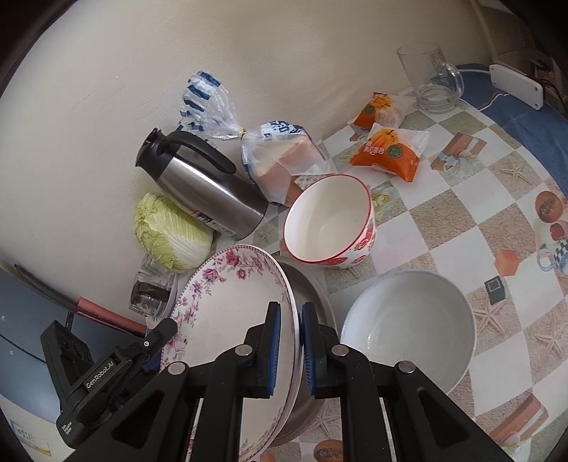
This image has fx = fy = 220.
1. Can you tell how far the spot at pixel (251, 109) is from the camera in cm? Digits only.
36.2
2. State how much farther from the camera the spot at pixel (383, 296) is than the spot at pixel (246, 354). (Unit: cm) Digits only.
10.1
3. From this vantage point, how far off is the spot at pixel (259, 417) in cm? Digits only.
11.0
